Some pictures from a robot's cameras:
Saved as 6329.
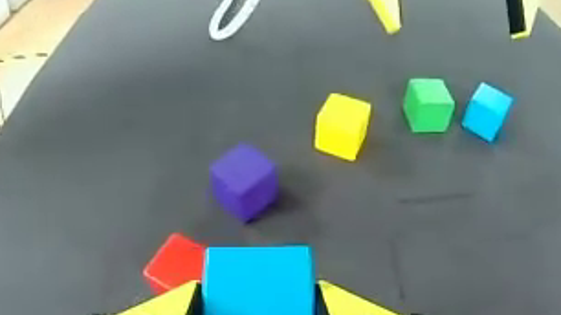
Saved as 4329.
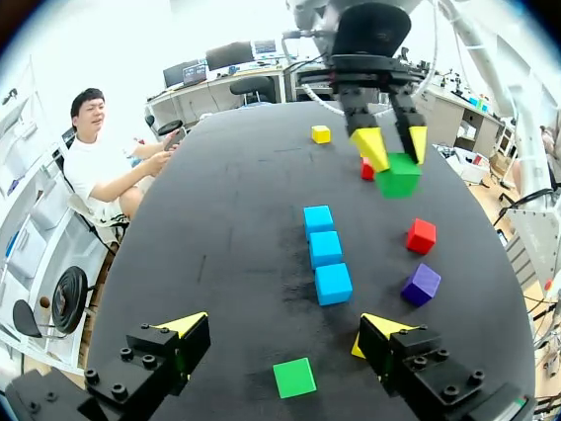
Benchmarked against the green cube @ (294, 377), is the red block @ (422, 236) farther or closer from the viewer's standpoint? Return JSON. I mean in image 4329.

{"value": "farther"}

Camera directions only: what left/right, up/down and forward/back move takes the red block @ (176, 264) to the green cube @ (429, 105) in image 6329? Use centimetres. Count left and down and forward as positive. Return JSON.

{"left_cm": -16.4, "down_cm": -8.9, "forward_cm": 8.6}

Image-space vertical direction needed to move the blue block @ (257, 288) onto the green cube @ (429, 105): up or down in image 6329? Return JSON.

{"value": "up"}

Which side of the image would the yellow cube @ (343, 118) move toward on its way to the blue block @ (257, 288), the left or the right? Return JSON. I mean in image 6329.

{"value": "left"}

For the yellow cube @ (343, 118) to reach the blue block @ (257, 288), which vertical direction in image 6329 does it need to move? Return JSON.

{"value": "down"}

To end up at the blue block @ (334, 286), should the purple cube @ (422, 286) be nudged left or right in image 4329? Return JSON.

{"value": "left"}

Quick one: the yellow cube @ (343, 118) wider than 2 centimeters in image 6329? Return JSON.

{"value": true}

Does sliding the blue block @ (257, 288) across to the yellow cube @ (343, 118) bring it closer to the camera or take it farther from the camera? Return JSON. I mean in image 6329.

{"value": "farther"}

